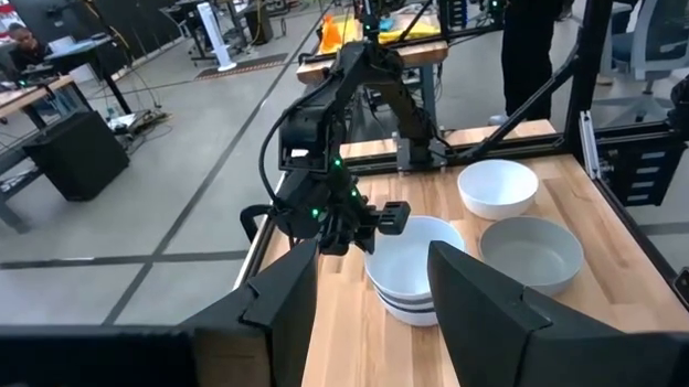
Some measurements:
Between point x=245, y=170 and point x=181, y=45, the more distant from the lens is point x=181, y=45.
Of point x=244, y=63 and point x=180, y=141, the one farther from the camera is point x=244, y=63.
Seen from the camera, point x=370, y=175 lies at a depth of 1.0 metres.
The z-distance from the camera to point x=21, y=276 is 2.5 metres.
